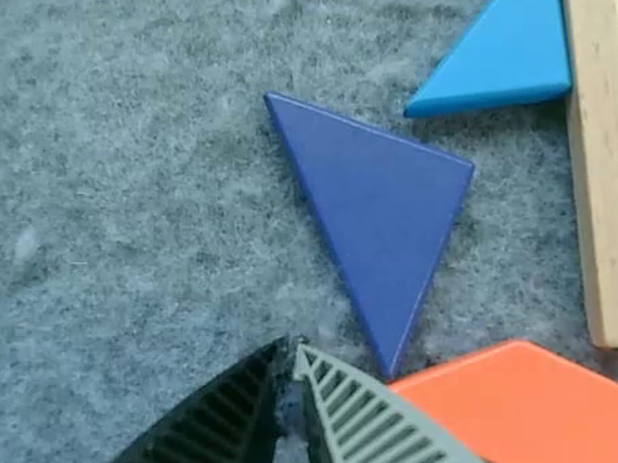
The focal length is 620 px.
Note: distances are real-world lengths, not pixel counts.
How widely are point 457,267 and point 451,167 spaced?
22mm

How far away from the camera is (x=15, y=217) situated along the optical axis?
14.5cm

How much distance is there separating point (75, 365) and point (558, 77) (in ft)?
0.396

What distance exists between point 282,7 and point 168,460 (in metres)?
0.101

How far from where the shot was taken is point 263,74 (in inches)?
5.62

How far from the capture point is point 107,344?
0.139 m

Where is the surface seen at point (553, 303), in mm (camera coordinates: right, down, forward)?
(52, 15, 129)

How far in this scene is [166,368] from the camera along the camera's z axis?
0.450ft

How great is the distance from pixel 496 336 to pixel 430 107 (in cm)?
5.0

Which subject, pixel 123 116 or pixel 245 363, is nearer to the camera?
pixel 245 363

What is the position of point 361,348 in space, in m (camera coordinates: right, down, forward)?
(0.011, 0.026, 0.133)

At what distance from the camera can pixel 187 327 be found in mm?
138

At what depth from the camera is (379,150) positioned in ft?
0.419

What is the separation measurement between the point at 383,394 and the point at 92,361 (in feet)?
0.233

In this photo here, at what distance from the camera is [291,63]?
14.2 centimetres

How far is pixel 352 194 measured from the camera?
12.7cm

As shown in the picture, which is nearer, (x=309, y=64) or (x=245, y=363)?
(x=245, y=363)

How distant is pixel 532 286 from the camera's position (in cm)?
13.0

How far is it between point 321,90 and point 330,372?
64 mm

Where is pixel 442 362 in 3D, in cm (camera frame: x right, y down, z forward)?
(2.9, 2.8, 13.0)

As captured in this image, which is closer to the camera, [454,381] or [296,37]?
[454,381]
